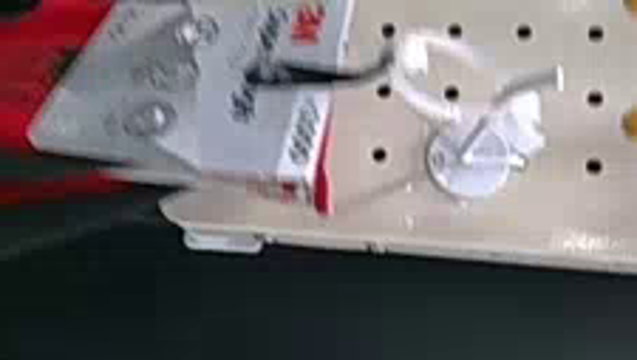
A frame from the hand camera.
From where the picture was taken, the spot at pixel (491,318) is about 305 mm away.
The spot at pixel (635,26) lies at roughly 271 mm from the camera.
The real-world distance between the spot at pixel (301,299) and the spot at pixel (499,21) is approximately 163 mm.
